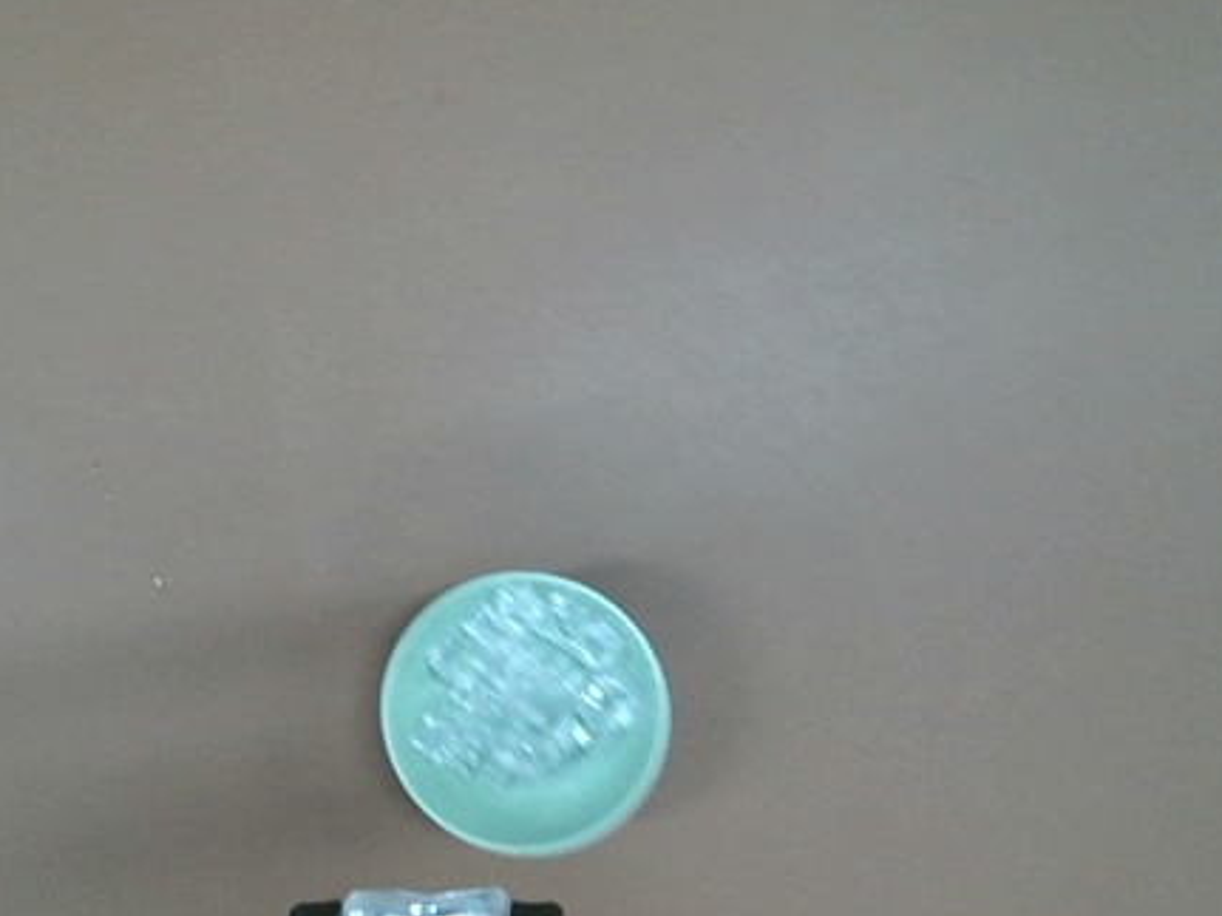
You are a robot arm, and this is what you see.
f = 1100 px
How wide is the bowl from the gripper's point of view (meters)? 0.136
